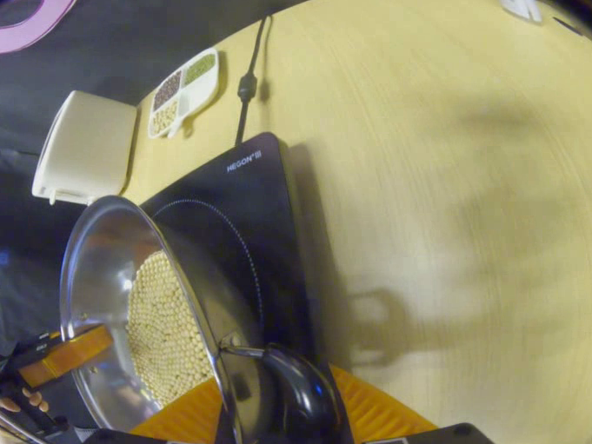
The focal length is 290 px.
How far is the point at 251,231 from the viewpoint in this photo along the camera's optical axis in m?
0.20

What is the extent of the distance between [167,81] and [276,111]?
279 millimetres

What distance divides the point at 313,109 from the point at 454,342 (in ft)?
0.83

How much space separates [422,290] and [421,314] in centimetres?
2.0

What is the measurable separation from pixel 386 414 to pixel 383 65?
29.5 centimetres

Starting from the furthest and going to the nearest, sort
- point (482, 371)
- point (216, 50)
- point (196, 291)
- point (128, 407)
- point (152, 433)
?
1. point (216, 50)
2. point (128, 407)
3. point (482, 371)
4. point (196, 291)
5. point (152, 433)

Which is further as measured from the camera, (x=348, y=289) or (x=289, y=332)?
(x=348, y=289)

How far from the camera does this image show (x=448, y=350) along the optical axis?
0.512 feet

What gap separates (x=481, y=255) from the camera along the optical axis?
160 millimetres

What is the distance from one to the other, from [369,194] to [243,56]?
0.29m

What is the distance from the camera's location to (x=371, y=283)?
197mm

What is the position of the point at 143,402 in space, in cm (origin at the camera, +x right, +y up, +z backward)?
(-16.7, -21.9, -21.1)

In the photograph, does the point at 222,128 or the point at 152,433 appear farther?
the point at 222,128

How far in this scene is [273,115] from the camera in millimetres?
276

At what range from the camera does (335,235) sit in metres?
0.22

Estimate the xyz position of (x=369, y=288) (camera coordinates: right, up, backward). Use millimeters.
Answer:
(55, -54, -198)

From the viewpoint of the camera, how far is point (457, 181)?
176mm

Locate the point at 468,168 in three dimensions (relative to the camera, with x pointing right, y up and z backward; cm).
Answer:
(12.5, 4.8, -17.3)

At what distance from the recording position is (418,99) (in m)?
0.20

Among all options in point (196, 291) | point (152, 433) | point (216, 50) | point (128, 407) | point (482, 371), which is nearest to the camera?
point (152, 433)

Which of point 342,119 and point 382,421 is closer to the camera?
point 382,421

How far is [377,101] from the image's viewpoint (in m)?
0.22

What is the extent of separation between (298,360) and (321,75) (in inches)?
11.17
